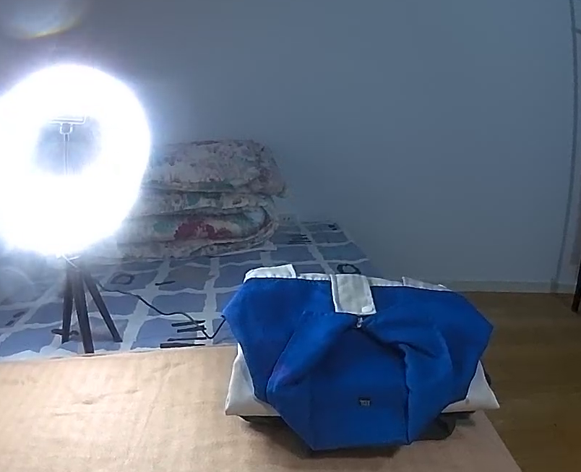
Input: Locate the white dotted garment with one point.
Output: I can't spot any white dotted garment.
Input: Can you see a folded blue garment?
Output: Yes.
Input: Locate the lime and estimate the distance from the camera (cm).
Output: No lime in view, so I can't say.
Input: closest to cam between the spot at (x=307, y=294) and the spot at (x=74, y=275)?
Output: The spot at (x=307, y=294).
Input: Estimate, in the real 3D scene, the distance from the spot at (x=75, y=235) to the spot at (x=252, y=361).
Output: About 40.5 centimetres.
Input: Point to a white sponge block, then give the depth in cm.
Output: I can't tell, because I don't see any white sponge block.
